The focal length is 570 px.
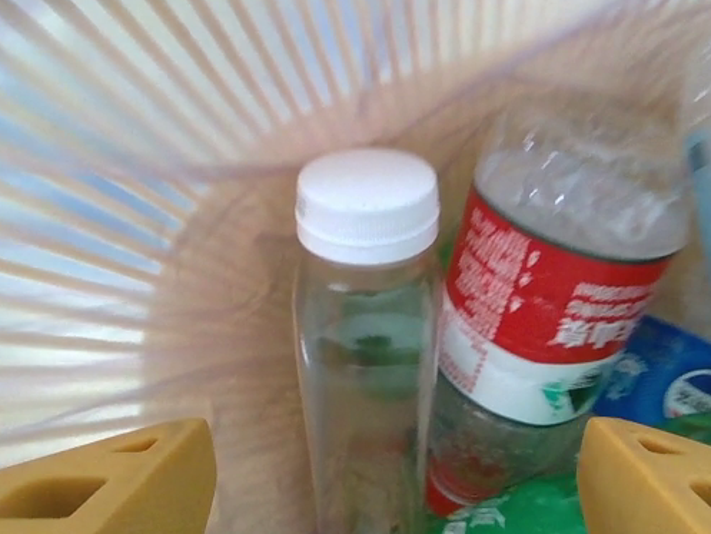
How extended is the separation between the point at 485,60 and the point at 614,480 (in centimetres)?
10.6

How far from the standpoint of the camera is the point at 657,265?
0.142 metres

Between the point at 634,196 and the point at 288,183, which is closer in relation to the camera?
the point at 634,196

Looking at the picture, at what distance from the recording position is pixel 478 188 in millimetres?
151

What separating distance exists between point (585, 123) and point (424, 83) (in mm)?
43

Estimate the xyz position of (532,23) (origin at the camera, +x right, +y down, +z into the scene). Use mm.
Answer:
(45, -61, 137)

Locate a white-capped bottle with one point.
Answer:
(361,374)

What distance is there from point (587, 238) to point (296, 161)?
7.6 cm

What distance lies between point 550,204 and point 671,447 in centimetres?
6.8

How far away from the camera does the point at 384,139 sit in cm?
15.5

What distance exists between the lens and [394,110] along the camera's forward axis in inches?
5.82

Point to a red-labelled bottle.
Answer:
(548, 317)

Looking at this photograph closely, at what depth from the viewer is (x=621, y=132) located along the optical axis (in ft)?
0.451

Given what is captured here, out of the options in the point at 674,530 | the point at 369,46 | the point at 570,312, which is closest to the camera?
the point at 674,530

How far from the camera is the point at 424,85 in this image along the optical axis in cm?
14.4

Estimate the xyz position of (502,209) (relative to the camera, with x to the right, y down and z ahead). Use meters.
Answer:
(0.038, -0.015, 0.143)

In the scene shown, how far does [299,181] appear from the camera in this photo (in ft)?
0.458

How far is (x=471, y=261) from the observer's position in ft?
0.529

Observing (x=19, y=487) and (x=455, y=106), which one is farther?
(x=455, y=106)
